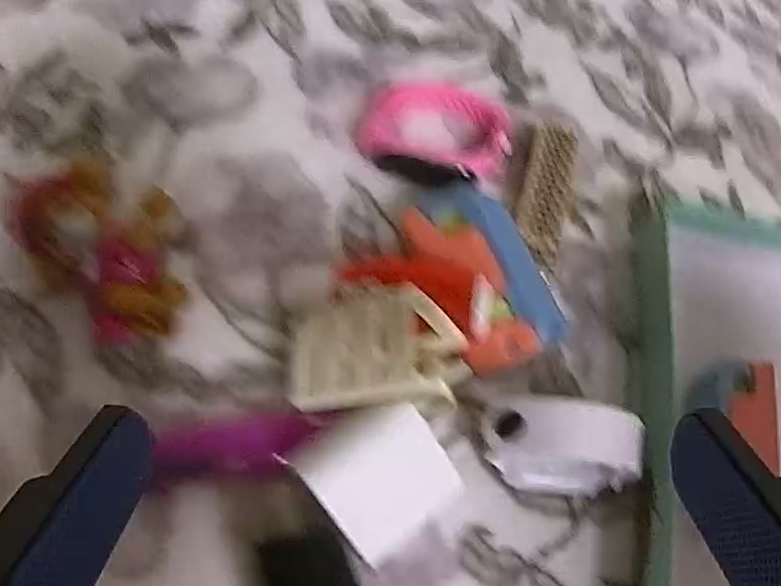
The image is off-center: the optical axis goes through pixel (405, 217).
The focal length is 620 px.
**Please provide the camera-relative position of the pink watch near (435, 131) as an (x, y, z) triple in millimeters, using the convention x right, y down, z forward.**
(13, -47, 279)

